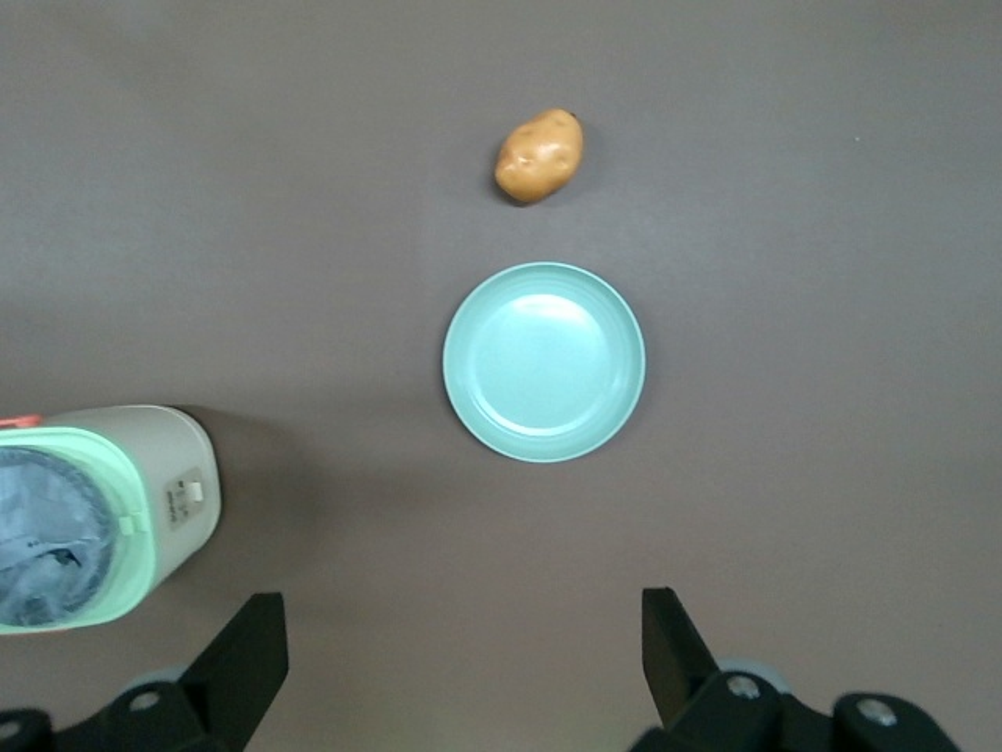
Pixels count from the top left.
The green plate is roughly 198 mm across.
